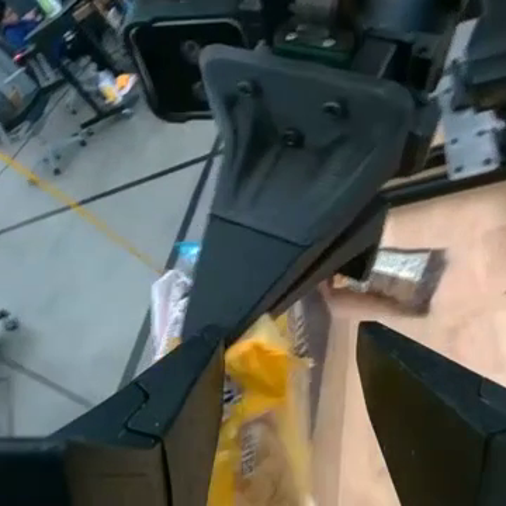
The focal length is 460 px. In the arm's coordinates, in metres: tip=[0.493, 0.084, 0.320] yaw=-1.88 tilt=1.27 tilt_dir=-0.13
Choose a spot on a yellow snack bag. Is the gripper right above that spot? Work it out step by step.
Yellow snack bag: pixel (262, 458)
Spot straight below the gripper: (298, 351)
Error right in the image ~ -0.019 m
Error up in the image ~ -0.017 m
Image right, in the arm's axes = (cos(yaw), sin(yaw)) = (cos(-1.88), sin(-1.88)) = (-0.304, -0.953)
Image up, in the arm's axes = (-sin(yaw), cos(yaw)) = (0.953, -0.304)
Move = error right * image right + error up * image up = -0.019 * (-0.304, -0.953) + (-0.017) * (0.953, -0.304) = (-0.010, 0.023) m
Target = tip + move = (0.493, 0.084) + (-0.010, 0.023) = (0.483, 0.107) m
Length of the move = sqrt((-0.010)**2 + 0.023**2) = 0.025 m
Lined up (within 0.02 m)? 0.025 >= 0.02, so no
